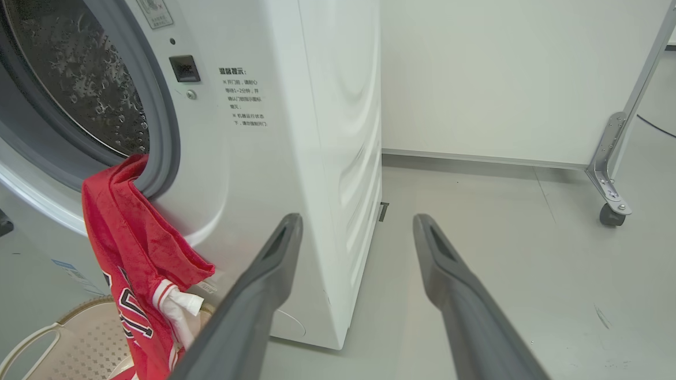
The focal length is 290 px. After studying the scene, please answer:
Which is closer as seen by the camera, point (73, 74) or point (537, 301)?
point (73, 74)

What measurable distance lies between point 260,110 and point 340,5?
0.637 feet

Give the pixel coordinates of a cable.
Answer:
(675, 136)

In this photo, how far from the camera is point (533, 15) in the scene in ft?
2.119

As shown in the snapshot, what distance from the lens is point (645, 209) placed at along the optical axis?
716 millimetres

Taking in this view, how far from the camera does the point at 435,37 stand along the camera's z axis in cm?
72.8

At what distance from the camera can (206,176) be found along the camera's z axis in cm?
32.2

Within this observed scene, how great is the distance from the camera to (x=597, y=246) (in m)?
0.634

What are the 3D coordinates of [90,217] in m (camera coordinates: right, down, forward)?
(-0.336, 0.037, 0.382)

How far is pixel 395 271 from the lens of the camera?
0.637 meters

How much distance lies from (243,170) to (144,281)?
0.267m

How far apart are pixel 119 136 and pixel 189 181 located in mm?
224

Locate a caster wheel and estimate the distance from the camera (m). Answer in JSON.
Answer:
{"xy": [610, 214], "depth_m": 0.665}

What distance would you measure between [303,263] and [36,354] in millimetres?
442

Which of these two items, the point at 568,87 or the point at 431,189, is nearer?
the point at 568,87

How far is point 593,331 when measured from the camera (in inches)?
18.55

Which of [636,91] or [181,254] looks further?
[636,91]

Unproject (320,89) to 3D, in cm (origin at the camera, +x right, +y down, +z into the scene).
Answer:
(-1.9, -10.2, 30.0)

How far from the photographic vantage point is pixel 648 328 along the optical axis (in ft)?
1.503
